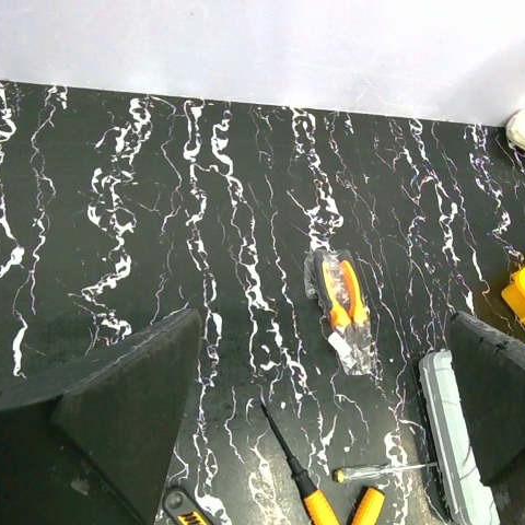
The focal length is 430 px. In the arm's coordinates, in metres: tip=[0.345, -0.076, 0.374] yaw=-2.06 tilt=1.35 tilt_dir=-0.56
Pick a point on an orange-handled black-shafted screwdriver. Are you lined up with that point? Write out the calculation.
Orange-handled black-shafted screwdriver: at (317, 505)
Where the gripper would land if lowered vertically: (212, 427)
Error right in the image ~ 0.115 m
Error up in the image ~ -0.074 m
Image right, in the arm's axes = (cos(yaw), sin(yaw)) = (cos(-2.06), sin(-2.06)) = (-0.470, -0.883)
Image up, in the arm's axes = (-sin(yaw), cos(yaw)) = (0.883, -0.470)
Move = error right * image right + error up * image up = 0.115 * (-0.470, -0.883) + (-0.074) * (0.883, -0.470) = (-0.119, -0.067) m
New position = tip + move = (0.345, -0.076) + (-0.119, -0.067) = (0.226, -0.143) m
Length of the move = sqrt((-0.119)**2 + (-0.067)**2) = 0.137 m
Lined up (within 0.02 m)? 0.137 >= 0.02, so no
